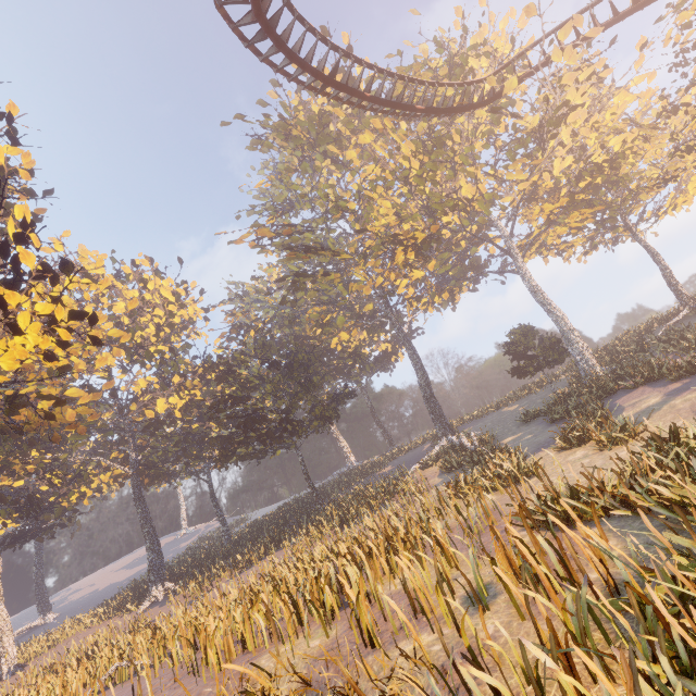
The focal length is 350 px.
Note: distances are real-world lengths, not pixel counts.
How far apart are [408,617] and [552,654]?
15.3ft

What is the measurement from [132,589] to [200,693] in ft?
141

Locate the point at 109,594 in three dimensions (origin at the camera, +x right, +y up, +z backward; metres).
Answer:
(-33.27, -34.33, -48.50)

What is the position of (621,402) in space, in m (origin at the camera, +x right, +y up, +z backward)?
(14.09, -2.83, -17.92)

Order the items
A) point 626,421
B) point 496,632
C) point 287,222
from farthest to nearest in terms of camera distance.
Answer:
point 287,222 → point 626,421 → point 496,632

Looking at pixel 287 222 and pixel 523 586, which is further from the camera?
pixel 287 222

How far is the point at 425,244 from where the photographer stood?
100ft

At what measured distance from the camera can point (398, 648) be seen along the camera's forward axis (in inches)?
215

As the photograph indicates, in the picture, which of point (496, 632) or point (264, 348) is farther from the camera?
point (264, 348)

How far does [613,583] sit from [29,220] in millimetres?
19476

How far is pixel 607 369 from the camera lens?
83.6ft

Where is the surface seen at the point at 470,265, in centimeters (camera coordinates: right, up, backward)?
(1368, 918, -3891)

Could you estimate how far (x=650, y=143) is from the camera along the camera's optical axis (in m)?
25.3

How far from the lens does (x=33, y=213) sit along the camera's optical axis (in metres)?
26.3

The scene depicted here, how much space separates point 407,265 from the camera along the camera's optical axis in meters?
30.8

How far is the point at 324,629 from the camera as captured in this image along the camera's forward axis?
7.57 meters

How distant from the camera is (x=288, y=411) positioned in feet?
109

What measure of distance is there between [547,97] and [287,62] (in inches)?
712

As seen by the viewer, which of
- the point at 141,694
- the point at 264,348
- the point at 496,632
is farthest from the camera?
the point at 264,348

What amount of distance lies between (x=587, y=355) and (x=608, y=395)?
685 centimetres

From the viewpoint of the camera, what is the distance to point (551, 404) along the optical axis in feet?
86.7

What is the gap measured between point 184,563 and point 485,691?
4516 centimetres

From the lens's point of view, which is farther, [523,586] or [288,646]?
[288,646]
